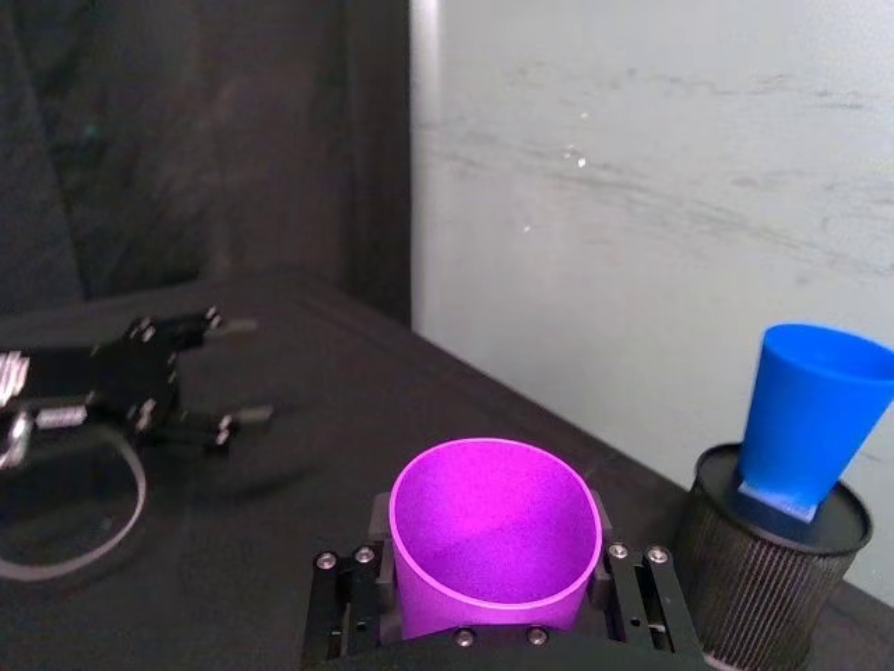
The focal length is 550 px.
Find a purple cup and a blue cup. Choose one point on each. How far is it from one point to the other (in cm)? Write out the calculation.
Purple cup: pixel (495, 520), depth ≈ 16.9 cm
Blue cup: pixel (824, 385), depth ≈ 24.7 cm
Gap in the image plane ≈ 16.0 cm
Depth gap = 24.7 − 16.9 = 7.8 cm
Distance = √(gap in the image plane² + depth gap²) = √(16.0² + 7.8²) = 17.8 cm
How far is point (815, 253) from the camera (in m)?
0.55
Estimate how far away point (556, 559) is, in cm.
16.0
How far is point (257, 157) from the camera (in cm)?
77.4
